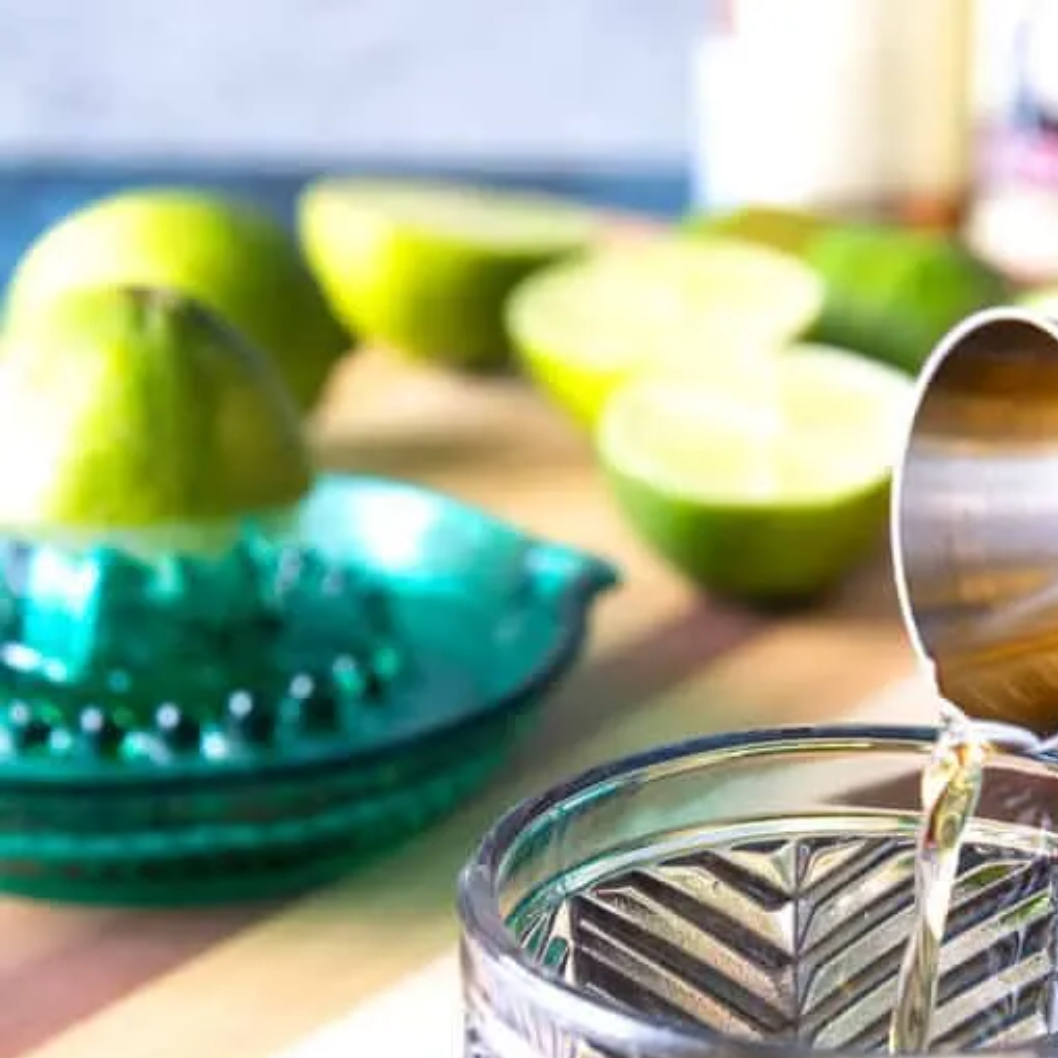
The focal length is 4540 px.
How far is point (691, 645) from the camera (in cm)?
75.2
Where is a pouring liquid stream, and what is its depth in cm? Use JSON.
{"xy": [928, 921], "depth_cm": 47.7}
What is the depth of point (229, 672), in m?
0.670
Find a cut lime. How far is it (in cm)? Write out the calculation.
Position in the image: (655, 312)
Edge pixels: (512, 341), (820, 281)
Apparent size = sqrt((820 - 512)**2 + (341 - 281)**2) = 314 px
Actual size ~ 5.8 cm
Depth = focal length * actual size / apparent size = 4540 * 5.8 / 314 = 83.9 cm
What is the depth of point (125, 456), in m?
0.660
